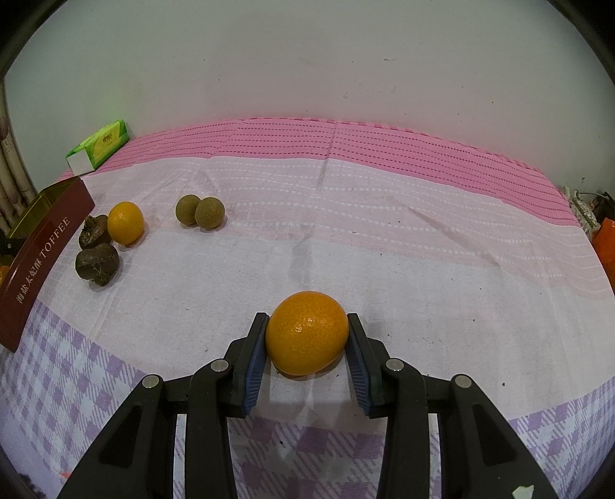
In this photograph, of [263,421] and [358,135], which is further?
[358,135]

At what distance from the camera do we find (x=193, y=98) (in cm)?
32.0

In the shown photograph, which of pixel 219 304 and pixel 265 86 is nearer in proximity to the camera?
pixel 219 304

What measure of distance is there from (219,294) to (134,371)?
75mm

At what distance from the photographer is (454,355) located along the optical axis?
0.358 feet

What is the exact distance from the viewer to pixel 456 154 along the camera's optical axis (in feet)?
0.913

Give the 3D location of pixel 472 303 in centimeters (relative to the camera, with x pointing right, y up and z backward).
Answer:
(11.3, -2.9, -13.0)

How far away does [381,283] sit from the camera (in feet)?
0.468

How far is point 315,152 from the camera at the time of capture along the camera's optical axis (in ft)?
0.851

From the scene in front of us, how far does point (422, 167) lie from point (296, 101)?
22.4cm

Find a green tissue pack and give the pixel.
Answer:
[99,149]

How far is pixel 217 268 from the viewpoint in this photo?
0.151 meters

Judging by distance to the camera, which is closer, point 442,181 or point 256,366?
point 256,366

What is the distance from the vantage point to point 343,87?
0.954 feet

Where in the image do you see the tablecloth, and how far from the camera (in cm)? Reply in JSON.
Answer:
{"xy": [384, 250], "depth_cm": 16.0}

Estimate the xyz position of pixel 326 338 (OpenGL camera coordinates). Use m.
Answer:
(0.008, -0.032, -0.094)

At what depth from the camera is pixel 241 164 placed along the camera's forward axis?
0.801ft

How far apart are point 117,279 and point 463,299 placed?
25.5 cm

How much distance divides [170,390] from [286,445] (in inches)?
2.32
